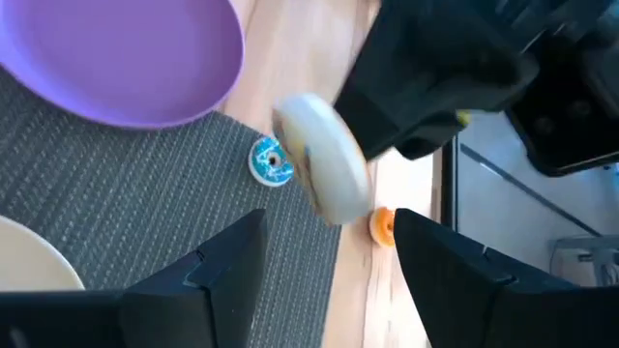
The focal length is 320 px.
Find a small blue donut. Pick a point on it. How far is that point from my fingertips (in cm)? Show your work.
Where the fingertips would meet: at (337, 228), depth ≈ 10.9 cm
Small blue donut: at (272, 169), depth ≈ 30.9 cm
Forward = object depth - fingertip depth = 30.9 - 10.9 = 20.0 cm
Right of the fingertips ≈ -4.4 cm
Down from the fingertips ≈ -2.4 cm
Total distance = √(forward² + right² + down²) = √(20.0² + (-4.4)² + (-2.4)²) = 20.6 cm
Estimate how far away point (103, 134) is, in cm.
25.0
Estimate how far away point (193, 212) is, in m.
0.276
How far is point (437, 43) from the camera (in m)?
0.114
